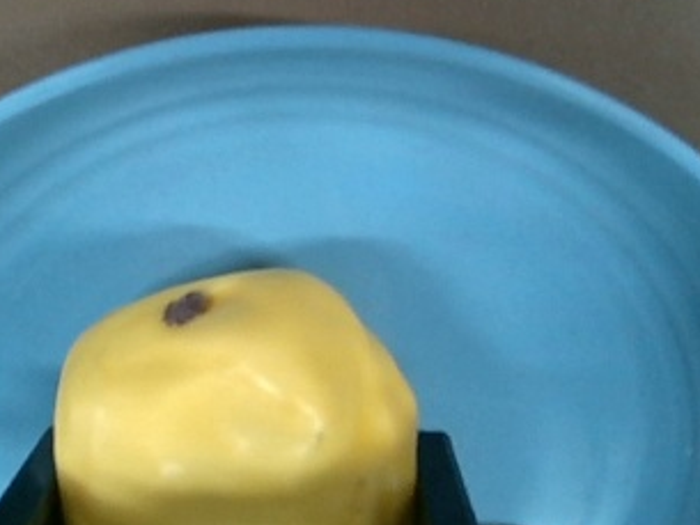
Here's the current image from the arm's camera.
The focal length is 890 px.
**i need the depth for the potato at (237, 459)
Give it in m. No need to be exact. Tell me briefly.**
The z-distance from the camera to the potato at (237, 459) is 0.13 m.

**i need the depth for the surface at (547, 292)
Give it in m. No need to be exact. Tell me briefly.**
The surface at (547, 292) appears at a camera distance of 0.16 m.

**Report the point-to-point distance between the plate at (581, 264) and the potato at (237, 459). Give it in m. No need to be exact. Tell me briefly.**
distance from the plate at (581, 264) to the potato at (237, 459) is roughly 0.07 m

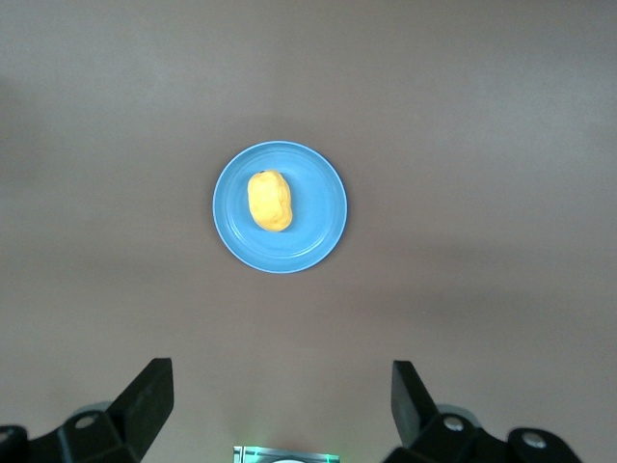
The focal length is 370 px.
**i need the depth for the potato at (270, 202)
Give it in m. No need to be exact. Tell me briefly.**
The z-distance from the camera to the potato at (270, 202) is 0.52 m.

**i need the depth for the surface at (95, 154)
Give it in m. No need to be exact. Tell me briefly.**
The surface at (95, 154) appears at a camera distance of 0.56 m.

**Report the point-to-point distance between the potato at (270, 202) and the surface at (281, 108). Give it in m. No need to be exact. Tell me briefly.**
distance from the potato at (270, 202) to the surface at (281, 108) is roughly 0.14 m

